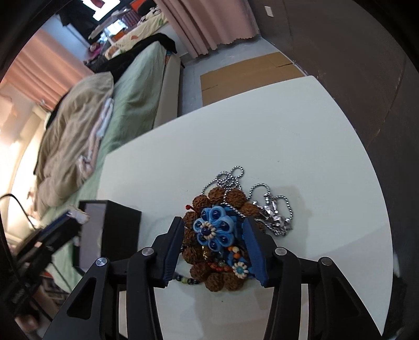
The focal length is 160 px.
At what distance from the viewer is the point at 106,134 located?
0.390 m

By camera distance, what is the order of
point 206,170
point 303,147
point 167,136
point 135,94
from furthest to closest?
point 135,94 > point 167,136 > point 206,170 > point 303,147

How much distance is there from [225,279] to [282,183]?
104 millimetres

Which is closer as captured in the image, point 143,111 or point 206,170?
point 206,170

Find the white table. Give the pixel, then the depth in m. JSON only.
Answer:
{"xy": [288, 131], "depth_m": 0.162}

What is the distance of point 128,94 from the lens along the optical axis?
1.547 ft

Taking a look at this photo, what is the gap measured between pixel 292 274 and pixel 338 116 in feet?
0.598

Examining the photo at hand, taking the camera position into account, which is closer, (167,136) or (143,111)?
(167,136)

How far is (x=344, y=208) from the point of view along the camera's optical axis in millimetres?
109

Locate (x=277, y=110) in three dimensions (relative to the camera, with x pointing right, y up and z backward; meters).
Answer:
(0.082, 0.087, -0.177)

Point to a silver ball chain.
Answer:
[270,207]

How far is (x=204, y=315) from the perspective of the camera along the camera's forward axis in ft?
0.407

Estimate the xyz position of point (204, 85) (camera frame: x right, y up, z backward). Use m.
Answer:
(-0.051, 0.675, -1.010)

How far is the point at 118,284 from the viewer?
6.4cm

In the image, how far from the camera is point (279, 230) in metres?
0.128

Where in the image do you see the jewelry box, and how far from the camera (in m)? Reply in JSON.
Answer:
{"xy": [110, 230], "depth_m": 0.155}

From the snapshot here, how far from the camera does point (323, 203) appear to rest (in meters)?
0.121

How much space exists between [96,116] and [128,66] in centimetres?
55.5

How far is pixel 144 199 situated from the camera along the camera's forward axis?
0.215 meters

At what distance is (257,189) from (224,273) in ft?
0.285
